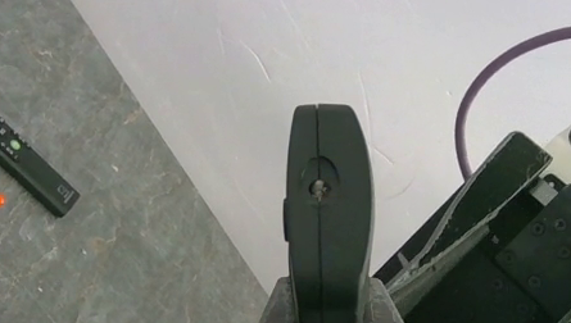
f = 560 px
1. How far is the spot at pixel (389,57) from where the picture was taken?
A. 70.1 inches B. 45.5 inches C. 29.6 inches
C.
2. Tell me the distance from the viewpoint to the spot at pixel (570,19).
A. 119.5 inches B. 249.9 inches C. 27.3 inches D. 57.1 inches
C.
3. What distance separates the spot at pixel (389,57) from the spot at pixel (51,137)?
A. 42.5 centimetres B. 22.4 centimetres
A.
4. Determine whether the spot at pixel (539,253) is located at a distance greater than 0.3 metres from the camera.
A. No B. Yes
A.
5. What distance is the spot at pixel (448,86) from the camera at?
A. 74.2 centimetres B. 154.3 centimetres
A.
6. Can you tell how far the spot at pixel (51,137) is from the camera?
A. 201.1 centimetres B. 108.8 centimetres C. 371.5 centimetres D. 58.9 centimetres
D.
